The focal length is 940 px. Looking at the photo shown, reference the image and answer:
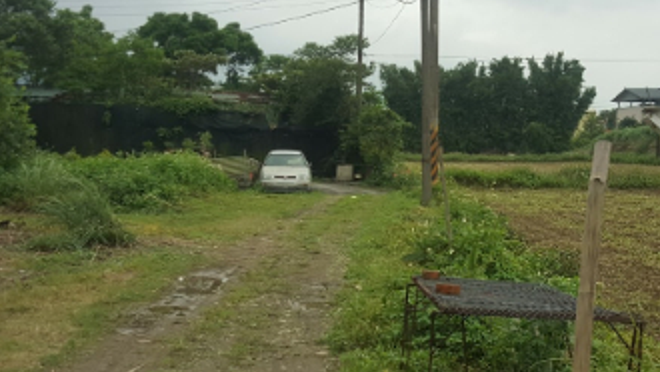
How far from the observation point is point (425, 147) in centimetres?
2002

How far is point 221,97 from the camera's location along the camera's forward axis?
42.0 metres

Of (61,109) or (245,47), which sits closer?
(61,109)

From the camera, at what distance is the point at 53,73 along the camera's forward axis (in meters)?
45.3

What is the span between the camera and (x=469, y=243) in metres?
10.6

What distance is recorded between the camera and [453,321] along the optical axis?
718cm

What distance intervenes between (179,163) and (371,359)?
16248mm

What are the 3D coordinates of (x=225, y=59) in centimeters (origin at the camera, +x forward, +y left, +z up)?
(4698, 505, 616)

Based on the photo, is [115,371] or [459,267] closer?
[115,371]

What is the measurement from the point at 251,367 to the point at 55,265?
15.9 feet

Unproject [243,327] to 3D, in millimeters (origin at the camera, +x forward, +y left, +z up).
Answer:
(8304, 762, -1245)

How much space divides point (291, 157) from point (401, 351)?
66.4ft

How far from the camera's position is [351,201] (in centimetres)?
2269

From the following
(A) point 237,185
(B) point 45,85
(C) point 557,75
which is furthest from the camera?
(C) point 557,75

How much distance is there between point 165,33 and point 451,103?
61.5 feet

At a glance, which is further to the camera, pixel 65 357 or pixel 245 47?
pixel 245 47

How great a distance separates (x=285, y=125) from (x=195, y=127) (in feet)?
15.2

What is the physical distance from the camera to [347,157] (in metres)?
32.6

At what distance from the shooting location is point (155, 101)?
33.0 meters

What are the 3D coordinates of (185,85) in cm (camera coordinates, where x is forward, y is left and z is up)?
(4551, 677, 472)

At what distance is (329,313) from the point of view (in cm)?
892

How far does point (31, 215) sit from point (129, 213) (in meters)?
2.52

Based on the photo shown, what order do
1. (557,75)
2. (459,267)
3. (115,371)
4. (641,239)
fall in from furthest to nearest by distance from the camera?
(557,75)
(641,239)
(459,267)
(115,371)
